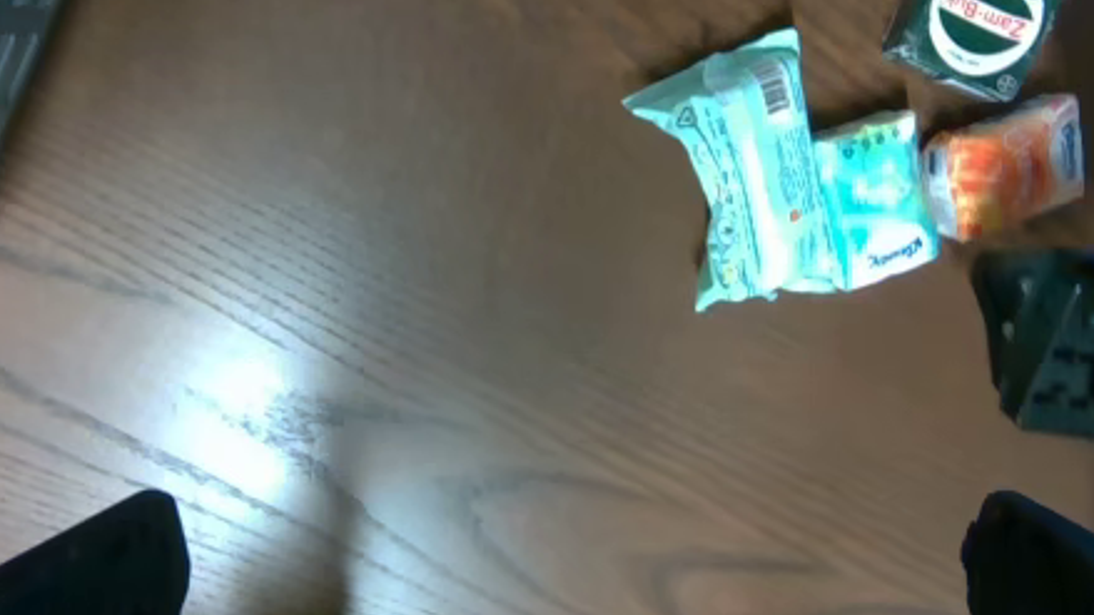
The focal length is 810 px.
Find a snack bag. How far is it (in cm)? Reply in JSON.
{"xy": [1003, 168], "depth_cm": 36.1}
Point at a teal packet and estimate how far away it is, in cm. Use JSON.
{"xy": [726, 105], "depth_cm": 34.5}
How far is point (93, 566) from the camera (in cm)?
7.6
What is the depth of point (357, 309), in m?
0.37
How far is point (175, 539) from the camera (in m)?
0.09
